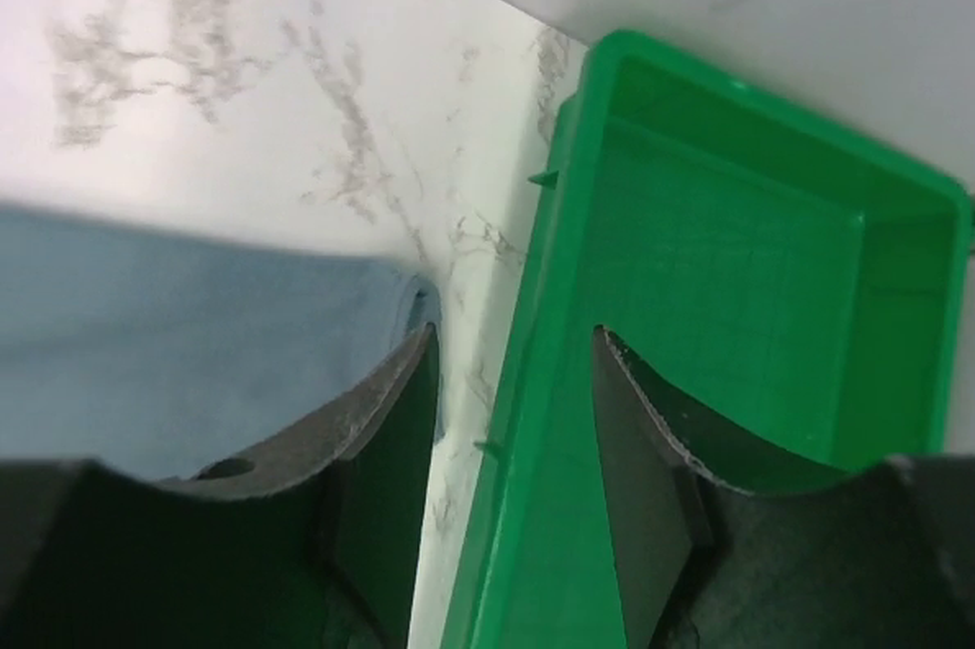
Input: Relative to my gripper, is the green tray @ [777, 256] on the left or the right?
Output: right
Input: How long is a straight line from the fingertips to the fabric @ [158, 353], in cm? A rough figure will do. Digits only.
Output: 17
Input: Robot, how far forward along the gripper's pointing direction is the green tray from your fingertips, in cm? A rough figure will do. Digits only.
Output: 16
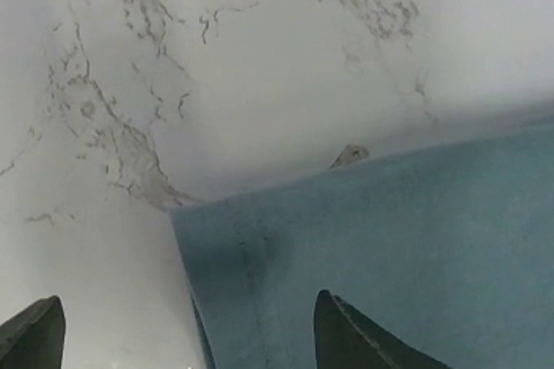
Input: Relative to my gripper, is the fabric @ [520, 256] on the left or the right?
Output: right
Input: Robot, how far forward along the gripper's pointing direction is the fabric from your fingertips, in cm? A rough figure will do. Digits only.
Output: 3
